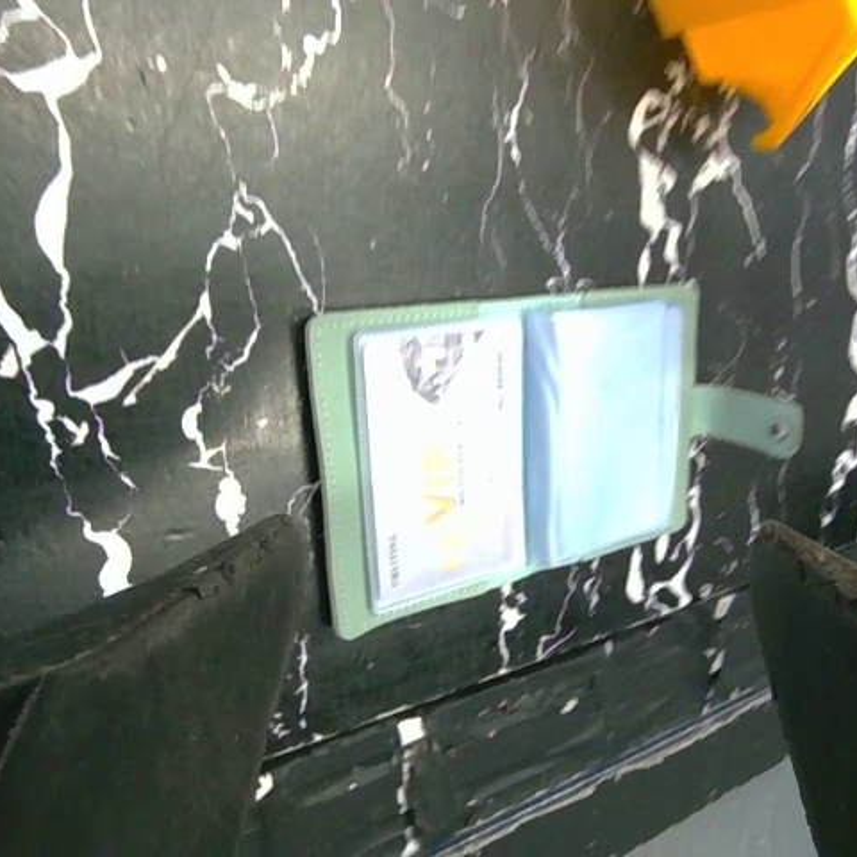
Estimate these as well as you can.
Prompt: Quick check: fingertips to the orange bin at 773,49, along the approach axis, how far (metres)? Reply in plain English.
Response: Ignoring sideways offset, the orange bin at 773,49 is ahead of the fingertips along the approach axis by 0.172 m.

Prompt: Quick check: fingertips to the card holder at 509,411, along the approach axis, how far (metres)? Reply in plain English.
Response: Ignoring sideways offset, the card holder at 509,411 is ahead of the fingertips along the approach axis by 0.094 m.

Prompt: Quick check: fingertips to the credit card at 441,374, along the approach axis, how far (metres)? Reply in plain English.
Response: Ignoring sideways offset, the credit card at 441,374 is ahead of the fingertips along the approach axis by 0.091 m.

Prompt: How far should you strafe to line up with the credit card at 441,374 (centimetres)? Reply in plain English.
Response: The lateral shift required before the jaws line up with the credit card at 441,374 is 2.8 cm to the left.

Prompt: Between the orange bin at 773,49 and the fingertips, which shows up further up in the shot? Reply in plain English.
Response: In the shot, the orange bin at 773,49 appears further up.

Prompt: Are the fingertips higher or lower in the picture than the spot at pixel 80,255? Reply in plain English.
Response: The fingertips are lower in the picture.

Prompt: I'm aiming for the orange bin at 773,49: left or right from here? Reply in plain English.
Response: The side of the gripper that the orange bin at 773,49 is on is the right.

